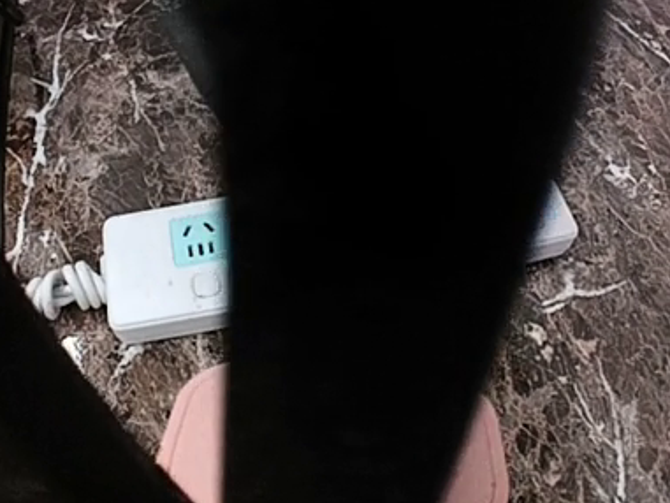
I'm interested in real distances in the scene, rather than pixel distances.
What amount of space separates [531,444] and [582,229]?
162 millimetres

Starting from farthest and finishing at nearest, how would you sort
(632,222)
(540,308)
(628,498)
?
(632,222)
(540,308)
(628,498)

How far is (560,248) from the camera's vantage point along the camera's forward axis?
388mm

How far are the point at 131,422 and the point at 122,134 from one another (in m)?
0.218

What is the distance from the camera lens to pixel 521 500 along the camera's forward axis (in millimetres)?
87

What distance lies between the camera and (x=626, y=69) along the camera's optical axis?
0.498 m

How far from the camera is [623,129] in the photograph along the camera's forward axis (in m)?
0.460

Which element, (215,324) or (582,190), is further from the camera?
(582,190)

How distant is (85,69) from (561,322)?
0.421m

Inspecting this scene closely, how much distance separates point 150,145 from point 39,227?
0.103 m

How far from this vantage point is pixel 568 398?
1.157ft

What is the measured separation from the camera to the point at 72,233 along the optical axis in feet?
1.280

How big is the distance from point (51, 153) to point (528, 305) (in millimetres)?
361

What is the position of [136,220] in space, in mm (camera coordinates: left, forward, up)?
(124, 362, 18)

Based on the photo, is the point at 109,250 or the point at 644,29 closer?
the point at 109,250

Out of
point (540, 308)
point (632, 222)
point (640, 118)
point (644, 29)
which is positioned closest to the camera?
point (540, 308)

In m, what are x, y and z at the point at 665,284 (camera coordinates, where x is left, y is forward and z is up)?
(-0.239, 0.393, -0.028)

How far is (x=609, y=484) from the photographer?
0.326m

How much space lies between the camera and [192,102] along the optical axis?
0.450m

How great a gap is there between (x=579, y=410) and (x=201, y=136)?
325 millimetres

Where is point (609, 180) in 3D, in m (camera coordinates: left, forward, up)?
(-0.214, 0.435, 0.052)

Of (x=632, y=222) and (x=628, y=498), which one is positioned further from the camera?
(x=632, y=222)

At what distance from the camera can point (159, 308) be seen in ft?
1.104
